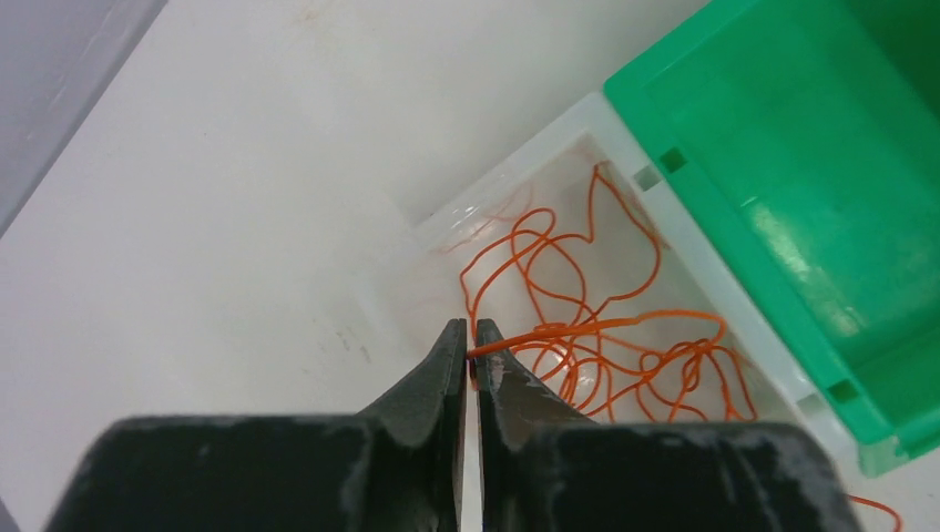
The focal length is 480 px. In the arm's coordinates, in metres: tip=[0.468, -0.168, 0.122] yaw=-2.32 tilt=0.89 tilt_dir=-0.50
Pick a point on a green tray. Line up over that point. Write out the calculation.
Green tray: pixel (778, 102)
Where the gripper would land: (531, 298)
Error right in the picture ≈ 0.112 m
Error up in the picture ≈ 0.090 m
Picture right, in the arm's axes = (cos(yaw), sin(yaw)) = (cos(-2.32), sin(-2.32)) = (-0.681, -0.732)
Picture up, in the arm's axes = (-sin(yaw), cos(yaw)) = (0.732, -0.681)
Move = error right · picture right + error up · picture up = 0.112 · (-0.681, -0.732) + 0.090 · (0.732, -0.681) = (-0.010, -0.143) m
Target = tip + move = (0.468, -0.168) + (-0.010, -0.143) = (0.458, -0.311) m
Length of the move = √((-0.010)² + (-0.143)²) = 0.143 m
Lined up before moving (within 0.02 m)? 0.143 ≥ 0.02, so no
